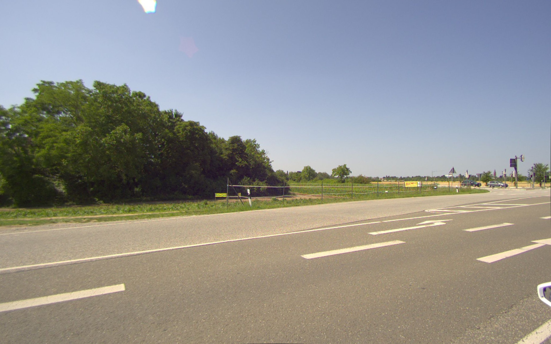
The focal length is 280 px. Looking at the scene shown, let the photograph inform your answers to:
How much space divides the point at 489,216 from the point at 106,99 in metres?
39.8

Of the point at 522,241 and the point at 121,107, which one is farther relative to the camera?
the point at 121,107

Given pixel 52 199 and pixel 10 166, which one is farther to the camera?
pixel 52 199

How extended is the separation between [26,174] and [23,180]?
0.95 m

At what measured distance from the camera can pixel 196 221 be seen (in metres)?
9.33

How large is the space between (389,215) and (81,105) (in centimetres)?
3532

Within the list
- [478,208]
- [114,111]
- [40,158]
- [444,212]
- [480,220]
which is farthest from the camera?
[114,111]

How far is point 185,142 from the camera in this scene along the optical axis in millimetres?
43779

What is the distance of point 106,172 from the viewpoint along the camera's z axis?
3300 cm

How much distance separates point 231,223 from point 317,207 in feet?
20.0

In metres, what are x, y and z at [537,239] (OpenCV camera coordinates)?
(6.31, 1.53, 6.85)

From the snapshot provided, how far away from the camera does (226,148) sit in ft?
164

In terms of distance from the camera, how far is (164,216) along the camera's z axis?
37.7 ft

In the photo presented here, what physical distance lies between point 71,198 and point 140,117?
527 inches

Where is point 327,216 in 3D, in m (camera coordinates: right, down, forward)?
(1.78, 1.47, 10.17)

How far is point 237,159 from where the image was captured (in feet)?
166

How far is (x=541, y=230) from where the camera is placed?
26.5ft

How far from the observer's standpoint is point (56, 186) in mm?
35757

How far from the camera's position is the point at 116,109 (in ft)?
118

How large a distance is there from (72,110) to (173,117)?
18829 mm

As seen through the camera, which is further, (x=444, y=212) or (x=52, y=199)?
(x=52, y=199)

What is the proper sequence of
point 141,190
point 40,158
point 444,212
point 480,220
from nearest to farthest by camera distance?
point 480,220, point 444,212, point 40,158, point 141,190

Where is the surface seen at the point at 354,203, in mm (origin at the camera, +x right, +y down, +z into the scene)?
(4365, 1629, 15965)
